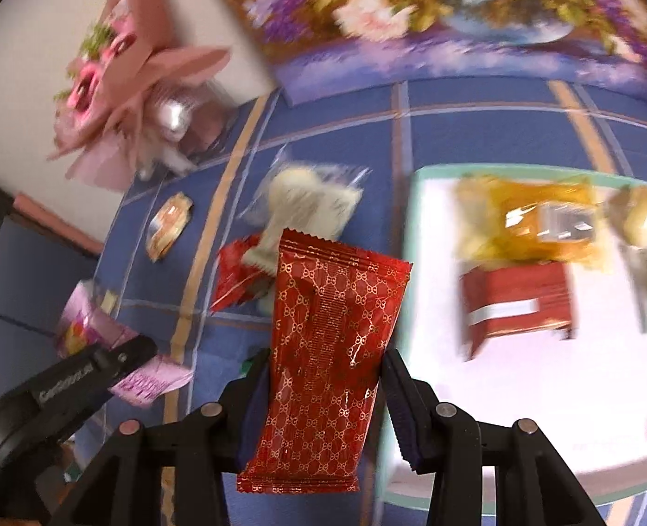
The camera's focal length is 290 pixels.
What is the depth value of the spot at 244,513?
~17.3 cm
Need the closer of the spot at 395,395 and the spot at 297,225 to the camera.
the spot at 395,395
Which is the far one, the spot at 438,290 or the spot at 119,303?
the spot at 119,303
